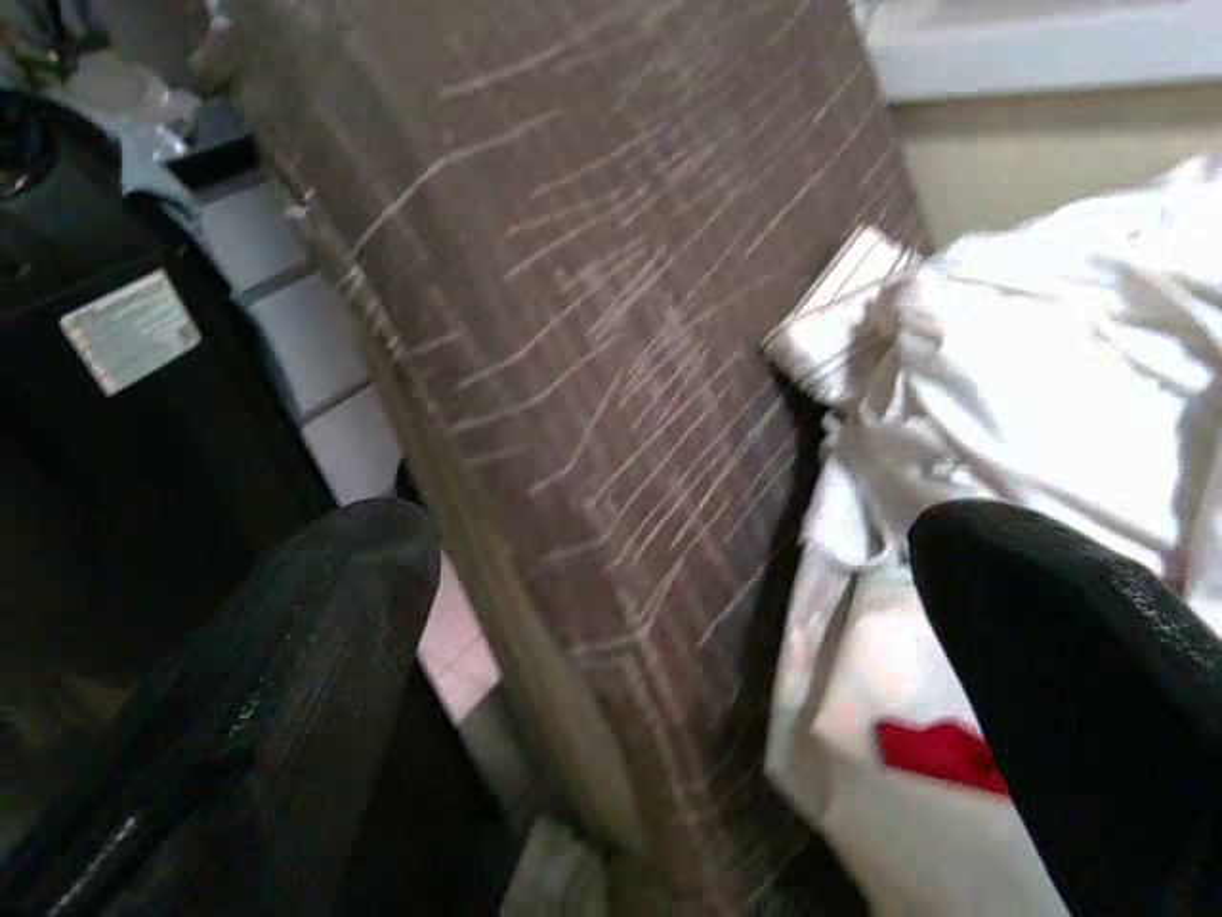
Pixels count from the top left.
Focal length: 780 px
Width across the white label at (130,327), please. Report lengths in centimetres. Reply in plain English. The real-world width of the white label at (130,327) is close to 6.3 cm.
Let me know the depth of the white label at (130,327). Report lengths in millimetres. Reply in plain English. The white label at (130,327) appears at a camera distance of 436 mm.
